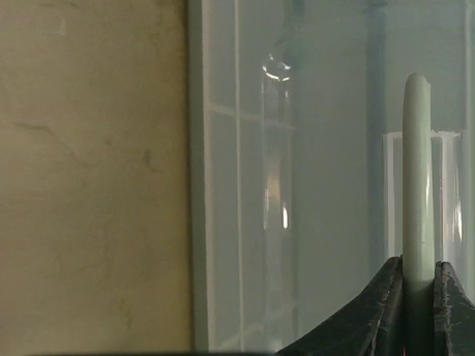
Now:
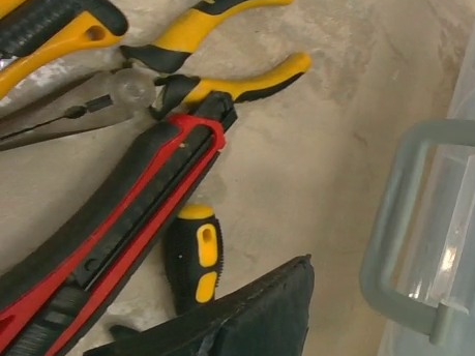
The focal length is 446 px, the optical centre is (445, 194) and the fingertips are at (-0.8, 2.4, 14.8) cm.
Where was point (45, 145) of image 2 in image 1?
out of view
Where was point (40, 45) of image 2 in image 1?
out of view
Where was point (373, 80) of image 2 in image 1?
[14, 43]
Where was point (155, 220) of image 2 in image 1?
out of view
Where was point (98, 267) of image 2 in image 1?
out of view
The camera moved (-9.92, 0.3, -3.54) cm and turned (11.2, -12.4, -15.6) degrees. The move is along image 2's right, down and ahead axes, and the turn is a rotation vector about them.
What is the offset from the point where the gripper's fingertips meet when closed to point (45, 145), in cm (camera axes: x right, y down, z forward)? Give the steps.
Match in image 1: out of view, so can't triangulate
Estimated depth ≈ 18.0 cm
Right of the camera ≈ -16.4 cm
Down from the camera ≈ -2.0 cm
From the fingertips = (right, down, depth) - fingertips = (-16.4, -2.0, 18.0) - (-0.8, 2.4, 14.8) = (-15.6, -4.4, 3.2) cm
If I closed now, would that point be between the fingertips? no
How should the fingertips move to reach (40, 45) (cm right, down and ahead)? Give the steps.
Match in image 1: out of view, so can't triangulate
Estimated depth ≈ 16.2 cm
Right of the camera ≈ -14.9 cm
Down from the camera ≈ -5.5 cm
From the fingertips = (right, down, depth) - fingertips = (-14.9, -5.5, 16.2) - (-0.8, 2.4, 14.8) = (-14.1, -7.9, 1.4) cm
If I closed now, would that point be between the fingertips? no
